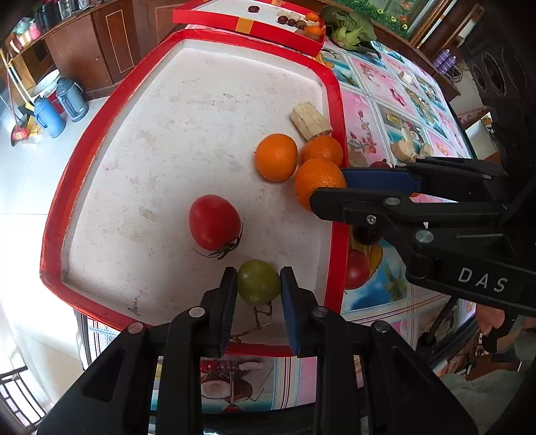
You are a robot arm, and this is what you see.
the red tomato aperture needed (centimetres): 3.1
viewer distance to the red tomato (centimetres): 11.5
distance from the green grape at (259, 282) to the red-rimmed white tray at (87, 147) (centimetres): 15.7
